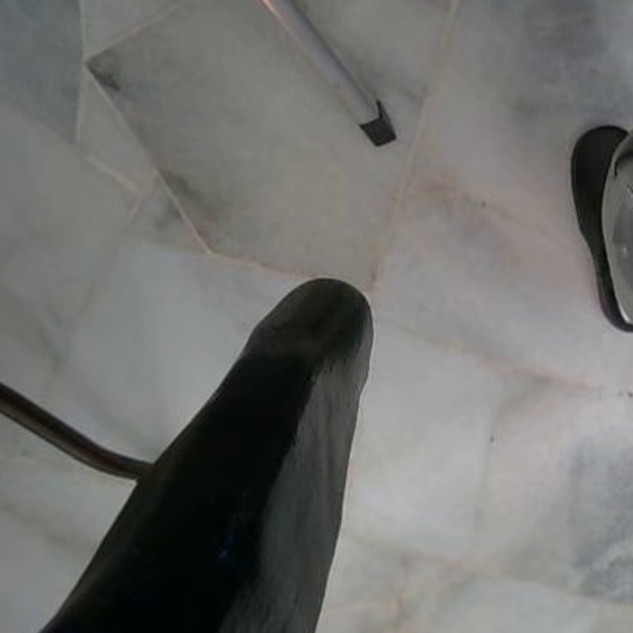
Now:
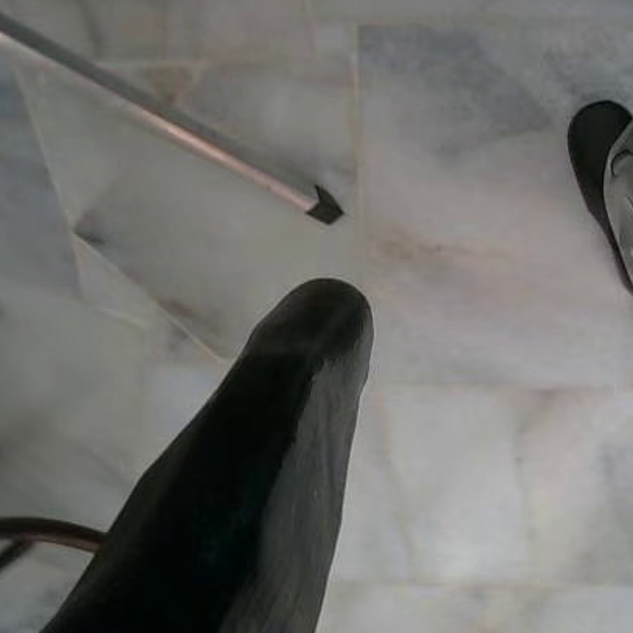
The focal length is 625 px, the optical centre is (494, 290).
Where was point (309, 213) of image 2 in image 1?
[362, 126]
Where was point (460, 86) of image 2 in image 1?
[559, 46]
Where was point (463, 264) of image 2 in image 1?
[501, 227]
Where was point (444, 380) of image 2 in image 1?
[442, 339]
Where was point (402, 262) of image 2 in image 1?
[439, 207]
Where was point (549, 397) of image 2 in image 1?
[542, 385]
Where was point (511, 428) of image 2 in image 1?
[493, 405]
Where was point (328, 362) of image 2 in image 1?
on the gripper
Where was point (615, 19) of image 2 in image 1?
out of view
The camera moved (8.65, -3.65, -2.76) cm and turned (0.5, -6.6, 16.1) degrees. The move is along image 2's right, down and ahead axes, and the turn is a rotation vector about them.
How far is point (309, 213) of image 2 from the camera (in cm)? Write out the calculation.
Match in image 1: (362, 126)
Lens distortion: small
With the camera's turn undone = (362, 126) rotated by (-0.5, 6.6, -16.1) degrees = (397, 167)
Parallax in x = 397 − 309 = 88 px
Pixels from centre = 397 − 494 = -97 px
Depth = (focal length × move right − pixels from centre × move ahead) ÷ parallax = (625 × 8.65 − (-97) × (-2.76)) ÷ 88 = (5406.25 − 267.72) ÷ 88 = 5138.53 ÷ 88 = 58.4 cm
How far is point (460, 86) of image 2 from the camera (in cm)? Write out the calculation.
Match in image 1: (559, 46)
Lens distortion: small
With the camera's turn undone = (559, 46) rotated by (-0.5, 6.6, -16.1) degrees = (561, 31)
Parallax in x = 561 − 460 = 101 px
Pixels from centre = 561 − 494 = 67 px
Depth = (focal length × move right − pixels from centre × move ahead) ÷ parallax = (625 × 8.65 − 67 × (-2.76)) ÷ 101 = (5406.25 − (-184.92)) ÷ 101 = 5591.17 ÷ 101 = 55.4 cm
